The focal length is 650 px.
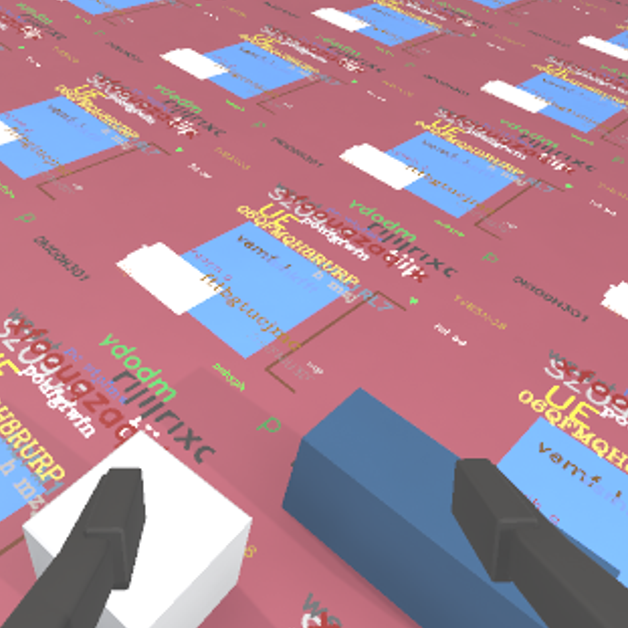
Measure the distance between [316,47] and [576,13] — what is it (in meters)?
0.335

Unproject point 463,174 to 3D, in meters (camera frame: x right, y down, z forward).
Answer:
(0.096, -0.091, 0.452)

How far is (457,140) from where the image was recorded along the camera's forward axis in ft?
1.600

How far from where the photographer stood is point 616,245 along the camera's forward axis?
1.375 ft

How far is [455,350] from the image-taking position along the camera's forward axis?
1.061 feet

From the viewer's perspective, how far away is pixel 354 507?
0.688 feet

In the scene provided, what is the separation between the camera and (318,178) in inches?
16.46

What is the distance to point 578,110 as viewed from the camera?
560 mm

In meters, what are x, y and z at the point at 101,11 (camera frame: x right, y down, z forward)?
(-0.186, -0.262, 0.562)

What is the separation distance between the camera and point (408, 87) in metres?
0.542

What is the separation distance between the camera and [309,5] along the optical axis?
0.648 m
